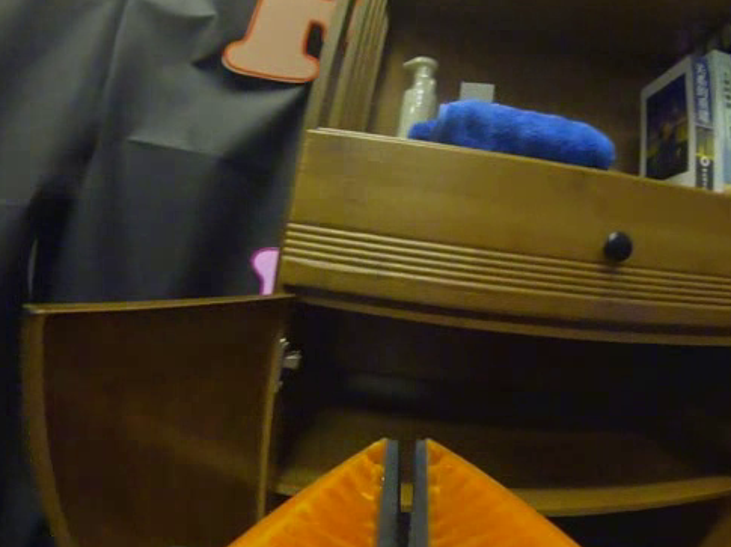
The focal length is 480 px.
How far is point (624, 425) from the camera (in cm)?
65.2
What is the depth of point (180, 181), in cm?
66.7
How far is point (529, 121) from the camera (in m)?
0.424
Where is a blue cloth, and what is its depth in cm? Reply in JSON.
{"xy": [486, 125], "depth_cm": 42.6}
